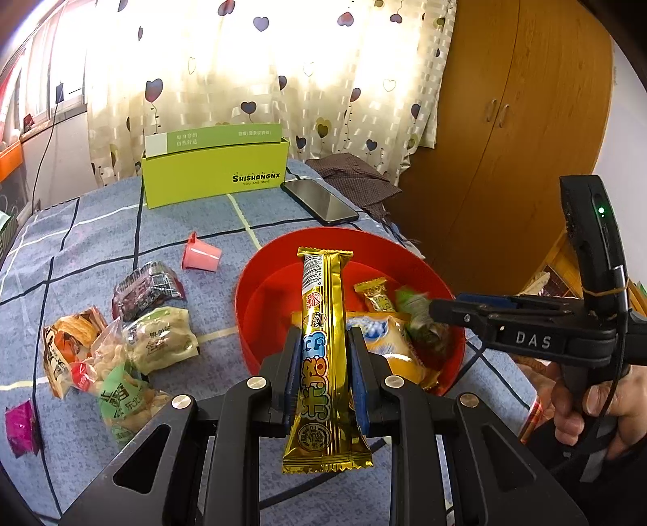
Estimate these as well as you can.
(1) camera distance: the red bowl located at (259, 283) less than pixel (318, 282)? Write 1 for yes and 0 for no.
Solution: 0
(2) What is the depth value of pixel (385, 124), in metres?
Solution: ~0.799 metres.
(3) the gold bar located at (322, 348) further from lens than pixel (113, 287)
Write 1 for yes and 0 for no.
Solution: 0
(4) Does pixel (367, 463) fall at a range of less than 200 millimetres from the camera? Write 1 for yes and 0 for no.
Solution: 1
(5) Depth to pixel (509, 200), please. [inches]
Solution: ~26.2 inches.
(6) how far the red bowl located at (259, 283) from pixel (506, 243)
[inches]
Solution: ~34.7 inches.
